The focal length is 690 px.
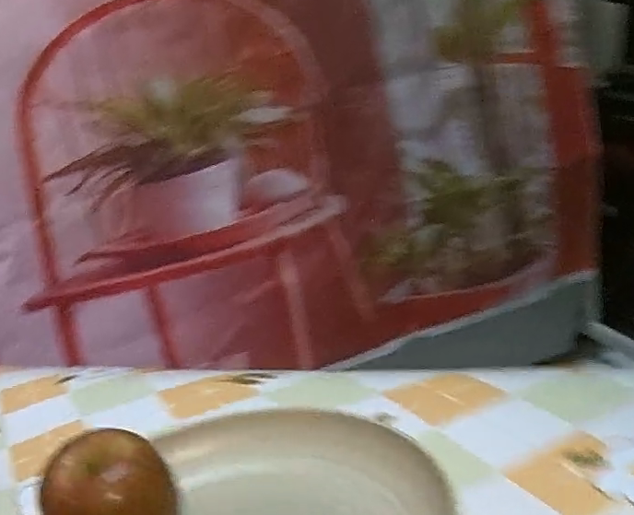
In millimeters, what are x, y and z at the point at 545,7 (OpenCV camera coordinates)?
(387, -434, 1066)

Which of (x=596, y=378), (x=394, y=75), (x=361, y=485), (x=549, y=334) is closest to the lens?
(x=361, y=485)

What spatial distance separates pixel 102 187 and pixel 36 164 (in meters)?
0.092

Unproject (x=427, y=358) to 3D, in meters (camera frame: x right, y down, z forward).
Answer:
(0.184, 0.164, 1.129)

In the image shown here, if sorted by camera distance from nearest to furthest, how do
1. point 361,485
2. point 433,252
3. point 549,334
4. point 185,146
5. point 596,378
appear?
point 361,485 → point 596,378 → point 185,146 → point 433,252 → point 549,334

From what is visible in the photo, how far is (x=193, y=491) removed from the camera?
1.066 feet

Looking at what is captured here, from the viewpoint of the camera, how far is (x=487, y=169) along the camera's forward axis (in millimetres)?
1089

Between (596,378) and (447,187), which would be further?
(447,187)

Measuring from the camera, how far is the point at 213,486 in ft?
1.072

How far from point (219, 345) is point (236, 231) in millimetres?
165

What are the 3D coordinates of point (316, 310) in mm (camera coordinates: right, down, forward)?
(-1, 79, 1024)

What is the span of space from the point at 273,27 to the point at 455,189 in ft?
1.245

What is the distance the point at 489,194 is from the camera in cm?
110.4

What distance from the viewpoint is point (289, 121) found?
3.096 feet

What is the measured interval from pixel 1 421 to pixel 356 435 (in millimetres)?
288

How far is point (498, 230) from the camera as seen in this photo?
112.4cm

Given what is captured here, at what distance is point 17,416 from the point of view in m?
0.464

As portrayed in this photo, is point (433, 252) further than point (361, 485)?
Yes

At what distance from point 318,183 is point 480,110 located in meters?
0.301

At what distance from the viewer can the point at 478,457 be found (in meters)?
0.326

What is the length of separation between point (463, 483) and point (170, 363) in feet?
2.282

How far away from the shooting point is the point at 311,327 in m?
1.025

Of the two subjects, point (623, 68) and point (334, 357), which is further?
point (623, 68)
